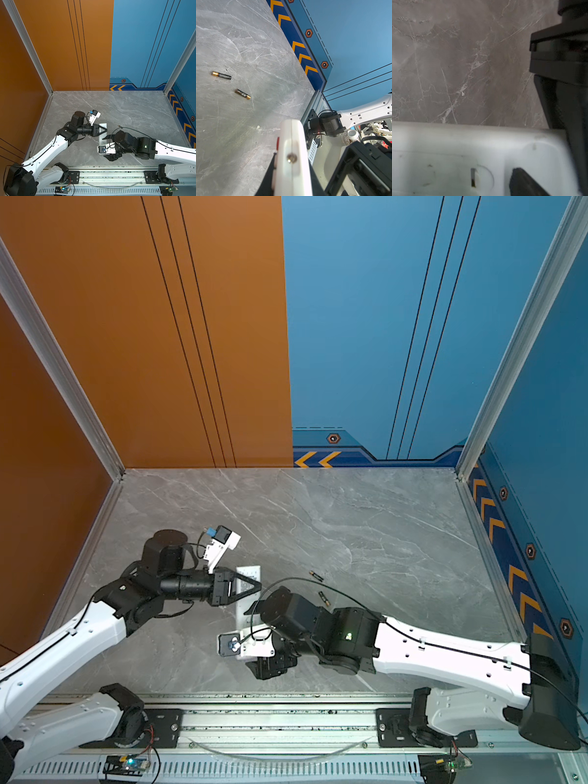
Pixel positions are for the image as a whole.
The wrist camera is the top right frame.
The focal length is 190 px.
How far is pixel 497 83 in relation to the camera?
1.348 ft

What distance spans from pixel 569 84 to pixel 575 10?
40 mm

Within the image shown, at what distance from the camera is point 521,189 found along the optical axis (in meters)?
0.10

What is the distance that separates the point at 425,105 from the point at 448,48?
0.11m

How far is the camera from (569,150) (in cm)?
12.4

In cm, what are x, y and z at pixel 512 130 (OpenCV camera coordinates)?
(1.1, 1.7, 12.4)

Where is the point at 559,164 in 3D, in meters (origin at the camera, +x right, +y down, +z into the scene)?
(0.033, 0.032, 0.123)

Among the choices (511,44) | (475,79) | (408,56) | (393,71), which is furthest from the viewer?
(511,44)

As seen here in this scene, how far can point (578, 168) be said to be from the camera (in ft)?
0.39

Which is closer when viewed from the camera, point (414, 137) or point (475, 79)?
point (414, 137)

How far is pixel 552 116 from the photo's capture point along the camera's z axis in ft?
0.46

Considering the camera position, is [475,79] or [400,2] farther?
[475,79]

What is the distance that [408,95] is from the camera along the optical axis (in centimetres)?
28.0

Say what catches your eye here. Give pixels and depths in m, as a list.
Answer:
- battery cover panel (434, 175): 0.112 m

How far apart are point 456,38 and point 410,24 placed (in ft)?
0.31

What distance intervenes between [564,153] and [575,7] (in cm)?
7.3

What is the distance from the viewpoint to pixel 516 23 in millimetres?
486

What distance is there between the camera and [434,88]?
0.31 m
